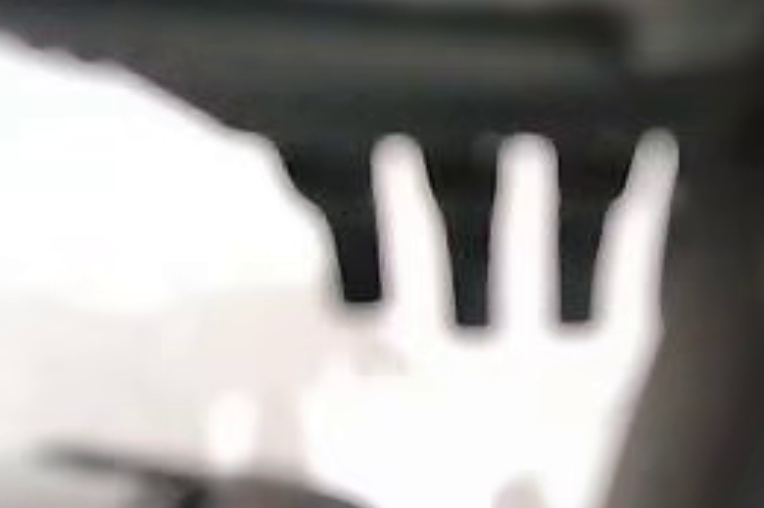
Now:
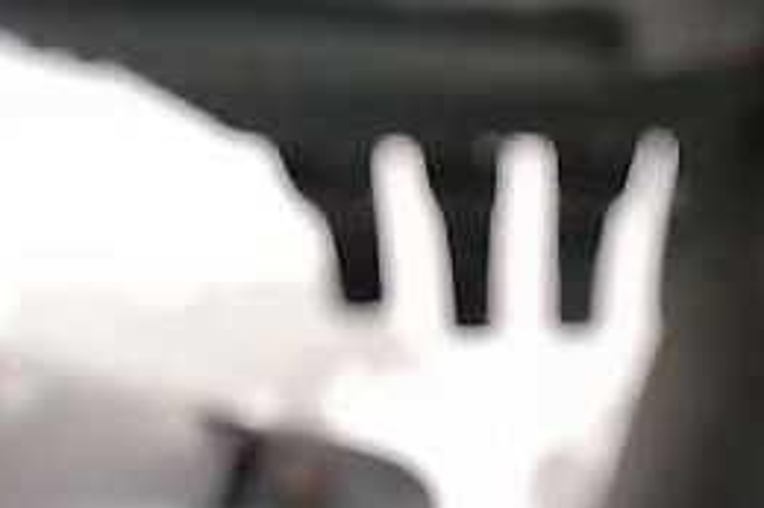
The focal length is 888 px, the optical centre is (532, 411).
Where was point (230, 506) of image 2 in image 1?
out of view
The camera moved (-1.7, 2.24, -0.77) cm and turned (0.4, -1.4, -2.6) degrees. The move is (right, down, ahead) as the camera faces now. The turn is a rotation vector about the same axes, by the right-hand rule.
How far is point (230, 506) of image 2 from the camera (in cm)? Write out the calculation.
In image 1: out of view, so can't triangulate
Estimated depth ≈ 46.2 cm
